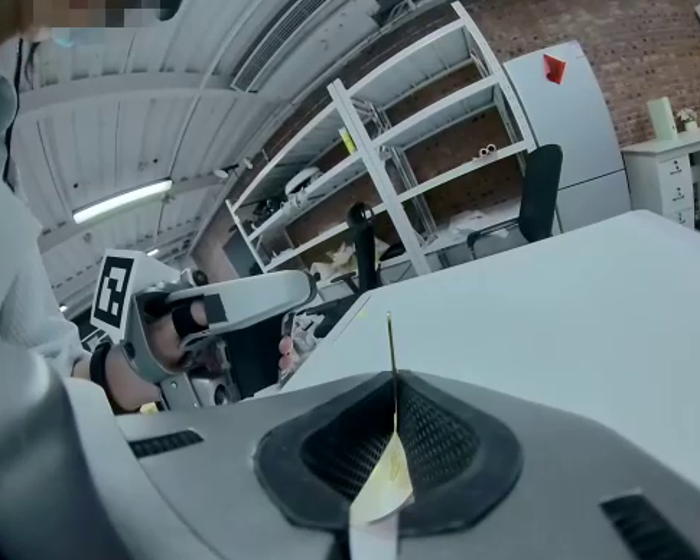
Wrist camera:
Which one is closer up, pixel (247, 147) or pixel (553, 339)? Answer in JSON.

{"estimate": "pixel (553, 339)"}

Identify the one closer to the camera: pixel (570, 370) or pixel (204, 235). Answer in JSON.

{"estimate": "pixel (570, 370)"}

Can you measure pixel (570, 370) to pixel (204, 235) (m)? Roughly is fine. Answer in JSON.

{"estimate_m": 6.3}

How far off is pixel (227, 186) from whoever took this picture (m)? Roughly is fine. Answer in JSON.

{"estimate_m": 3.5}

